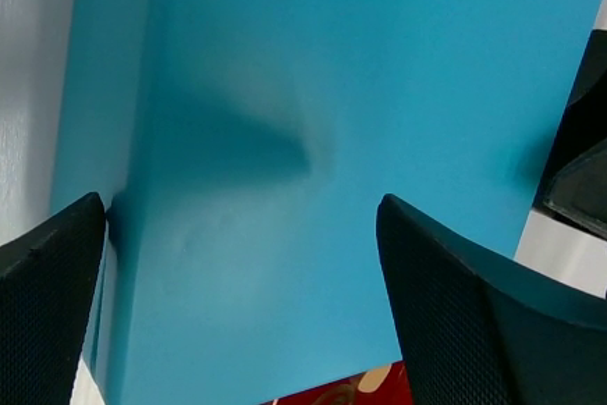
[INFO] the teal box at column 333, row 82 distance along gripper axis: 3.0cm
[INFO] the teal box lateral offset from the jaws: 2.7cm to the right
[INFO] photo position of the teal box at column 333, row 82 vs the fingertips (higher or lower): higher
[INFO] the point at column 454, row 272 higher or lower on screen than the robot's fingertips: lower
